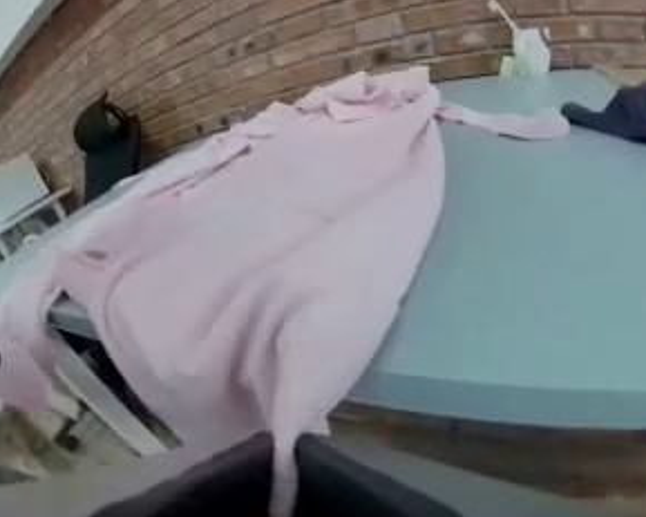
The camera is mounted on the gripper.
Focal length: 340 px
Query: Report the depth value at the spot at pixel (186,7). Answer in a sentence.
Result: The estimated depth of the spot at pixel (186,7) from the camera is 805 millimeters.
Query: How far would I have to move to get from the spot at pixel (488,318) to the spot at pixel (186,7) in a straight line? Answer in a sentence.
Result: The distance separating the spot at pixel (488,318) and the spot at pixel (186,7) is roughly 1105 millimeters.
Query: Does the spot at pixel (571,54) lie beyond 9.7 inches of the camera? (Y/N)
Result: Y.
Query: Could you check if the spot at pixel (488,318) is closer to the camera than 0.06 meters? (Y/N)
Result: N.
